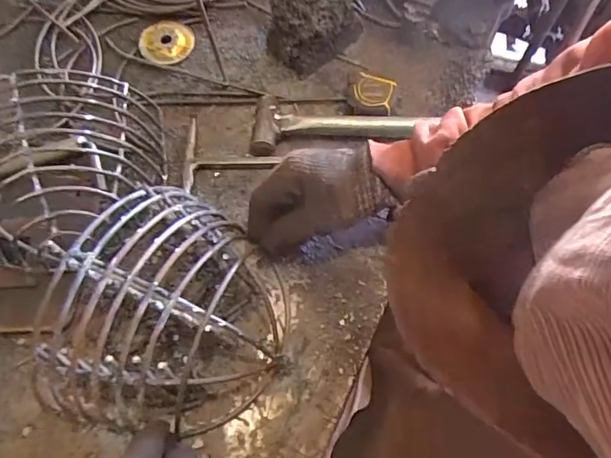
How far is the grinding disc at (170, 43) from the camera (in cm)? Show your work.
Edges: (138, 43), (195, 43)
True size ≈ 7.8 cm
Size in pixels = 195 - 138 = 57 px
Focal length ≈ 470 px
Distance from the camera = focal length * true size / size in pixels = 470 * 7.8 / 57 = 64.3 cm
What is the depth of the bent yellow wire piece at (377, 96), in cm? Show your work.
Edges: (352, 86), (392, 98)
True size ≈ 5.0 cm
Size in pixels = sqrt((392 - 352)^2 + (98 - 86)^2) = 42 px
Distance from the camera = focal length * true size / size in pixels = 470 * 5.0 / 42 = 56.0 cm
